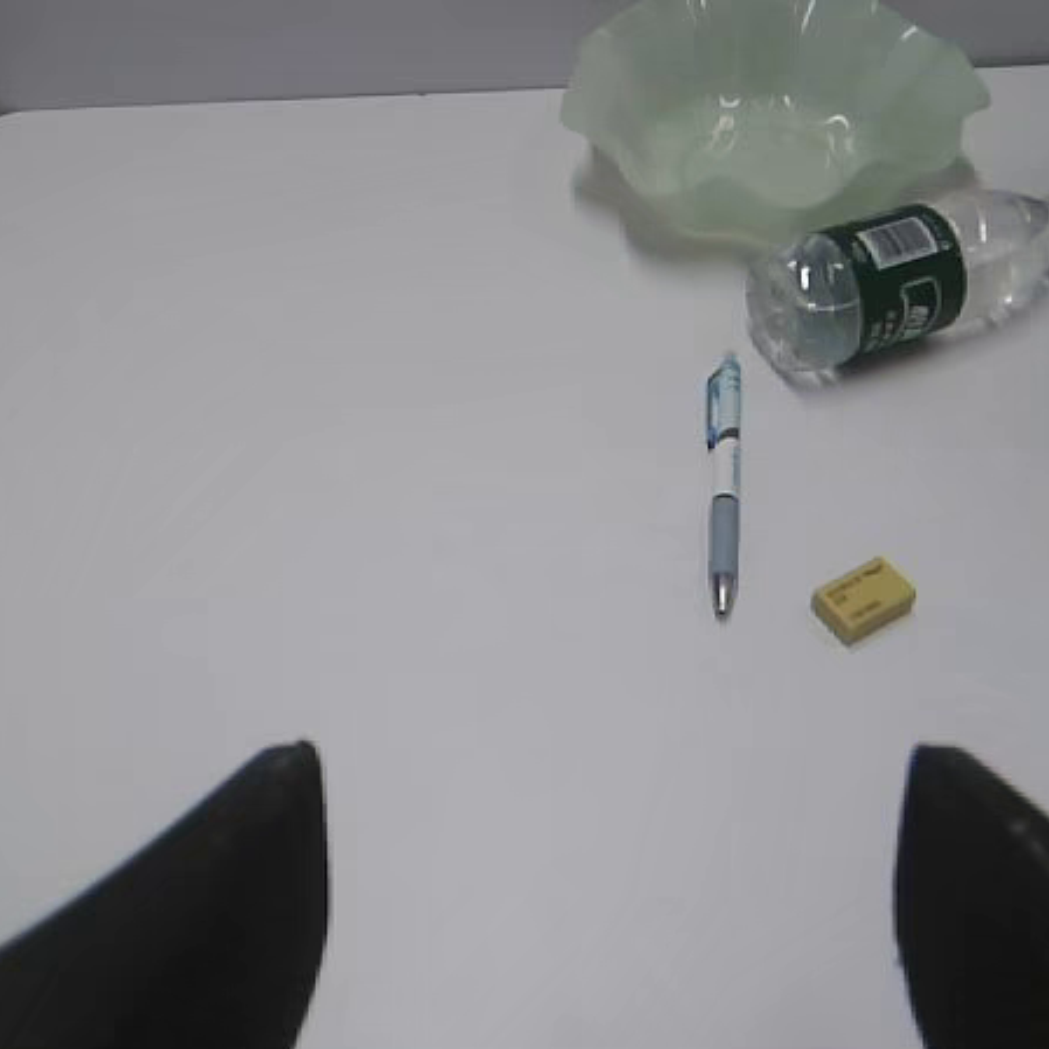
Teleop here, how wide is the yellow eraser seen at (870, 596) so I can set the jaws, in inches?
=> Roughly 0.9 inches.
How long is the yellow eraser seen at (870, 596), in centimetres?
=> around 3.4 centimetres
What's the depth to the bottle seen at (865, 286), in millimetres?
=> The camera is 486 millimetres from the bottle seen at (865, 286).
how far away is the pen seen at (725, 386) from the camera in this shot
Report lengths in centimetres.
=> 50.6 centimetres, roughly.
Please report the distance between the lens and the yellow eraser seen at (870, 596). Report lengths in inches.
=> About 16.6 inches from the camera.
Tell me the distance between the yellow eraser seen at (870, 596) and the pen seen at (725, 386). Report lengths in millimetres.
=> Approximately 129 millimetres.
